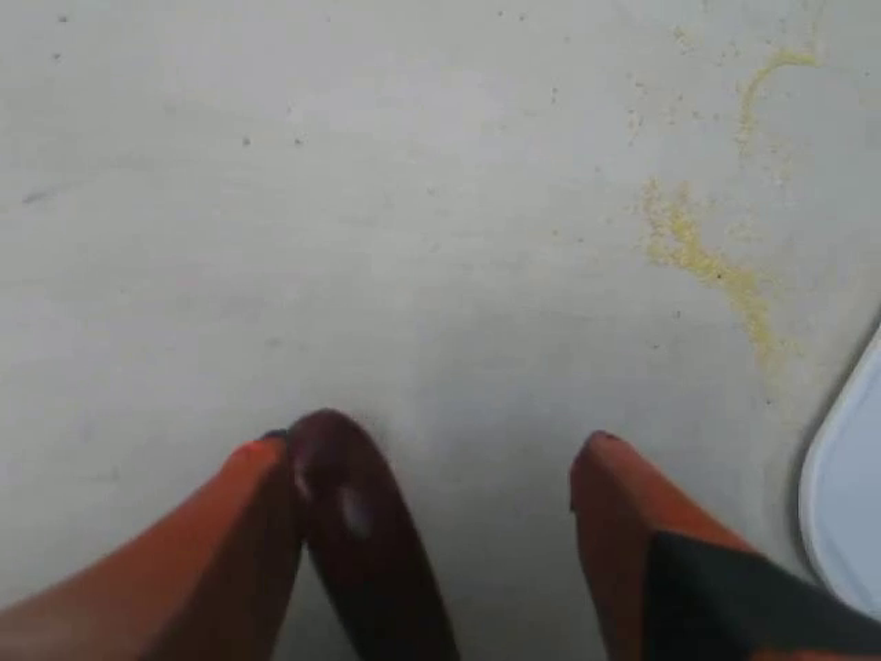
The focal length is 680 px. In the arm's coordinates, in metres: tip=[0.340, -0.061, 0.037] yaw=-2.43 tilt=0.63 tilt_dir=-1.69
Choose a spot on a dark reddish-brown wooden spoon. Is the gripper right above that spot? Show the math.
Dark reddish-brown wooden spoon: pixel (351, 523)
Going straight down, the gripper lands at: (353, 444)
Error right in the image ≈ -0.016 m
Error up in the image ≈ -0.006 m
Image right, in the arm's axes = (cos(yaw), sin(yaw)) = (cos(-2.43), sin(-2.43)) = (-0.757, -0.653)
Image up, in the arm's axes = (-sin(yaw), cos(yaw)) = (0.653, -0.757)
Move = error right × image right + error up × image up = -0.016 × (-0.757, -0.653) + (-0.006) × (0.653, -0.757) = (0.008, 0.015) m
Goal = tip + move = (0.340, -0.061) + (0.008, 0.015) = (0.348, -0.046) m
Length of the move = √(0.008² + 0.015²) = 0.017 m
Lined up (within 0.02 m)? 0.017 < 0.02, so yes
